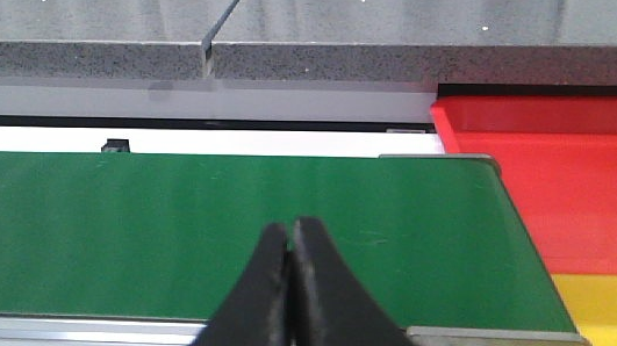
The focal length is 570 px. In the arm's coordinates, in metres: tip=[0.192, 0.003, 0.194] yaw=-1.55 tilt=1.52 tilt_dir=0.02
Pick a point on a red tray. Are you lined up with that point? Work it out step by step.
Red tray: at (569, 181)
Spot straight below the gripper: below the picture
Error right in the picture ≈ 0.227 m
Error up in the picture ≈ 0.331 m
Picture right, in the arm's axes = (cos(yaw), sin(yaw)) = (cos(-1.55), sin(-1.55)) = (0.021, -1.000)
Picture up, in the arm's axes = (-sin(yaw), cos(yaw)) = (1.000, 0.021)
Move = error right × picture right + error up × picture up = 0.227 × (0.021, -1.000) + 0.331 × (1.000, 0.021) = (0.336, -0.220) m
Goal = tip + move = (0.192, 0.003) + (0.336, -0.220) = (0.528, -0.217) m
Length of the move = √(0.336² + (-0.220)²) = 0.402 m
Lined up (within 0.02 m)? 0.402 ≥ 0.02, so no
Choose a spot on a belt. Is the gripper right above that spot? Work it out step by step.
Belt: at (186, 228)
Spot straight below the gripper: below the picture
Error right in the picture ≈ -0.065 m
Error up in the picture ≈ 0.175 m
Picture right, in the arm's axes = (cos(yaw), sin(yaw)) = (cos(-1.55), sin(-1.55)) = (0.021, -1.000)
Picture up, in the arm's axes = (-sin(yaw), cos(yaw)) = (1.000, 0.021)
Move = error right × picture right + error up × picture up = -0.065 × (0.021, -1.000) + 0.175 × (1.000, 0.021) = (0.174, 0.069) m
Goal = tip + move = (0.192, 0.003) + (0.174, 0.069) = (0.366, 0.072) m
Length of the move = √(0.174² + 0.069²) = 0.187 m
Lined up (within 0.02 m)? 0.187 ≥ 0.02, so no
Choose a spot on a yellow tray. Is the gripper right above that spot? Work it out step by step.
Yellow tray: at (615, 333)
Spot straight below the gripper: below the picture
Error right in the picture ≈ 0.180 m
Error up in the picture ≈ 0.165 m
Picture right, in the arm's axes = (cos(yaw), sin(yaw)) = (cos(-1.55), sin(-1.55)) = (0.021, -1.000)
Picture up, in the arm's axes = (-sin(yaw), cos(yaw)) = (1.000, 0.021)
Move = error right × picture right + error up × picture up = 0.180 × (0.021, -1.000) + 0.165 × (1.000, 0.021) = (0.169, -0.177) m
Goal = tip + move = (0.192, 0.003) + (0.169, -0.177) = (0.361, -0.174) m
Length of the move = √(0.169² + (-0.177)²) = 0.245 m
Lined up (within 0.02 m)? 0.245 ≥ 0.02, so no
